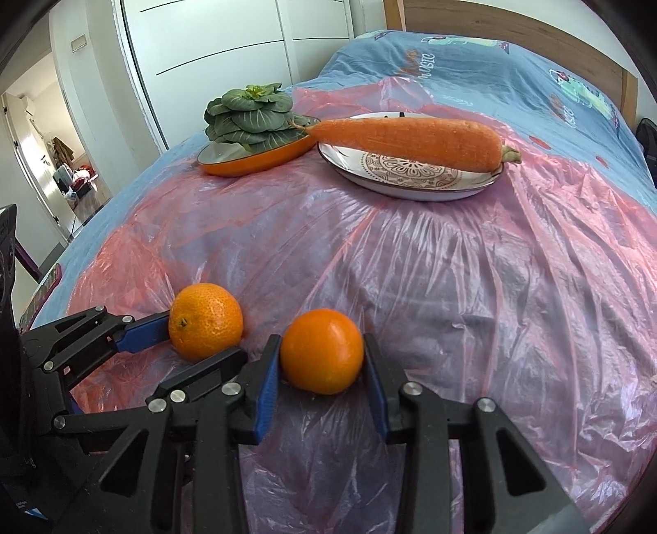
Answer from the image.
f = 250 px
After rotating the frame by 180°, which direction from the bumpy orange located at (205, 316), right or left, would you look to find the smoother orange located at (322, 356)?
left
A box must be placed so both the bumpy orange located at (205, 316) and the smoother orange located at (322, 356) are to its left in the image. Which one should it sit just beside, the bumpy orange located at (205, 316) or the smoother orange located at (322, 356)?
the smoother orange
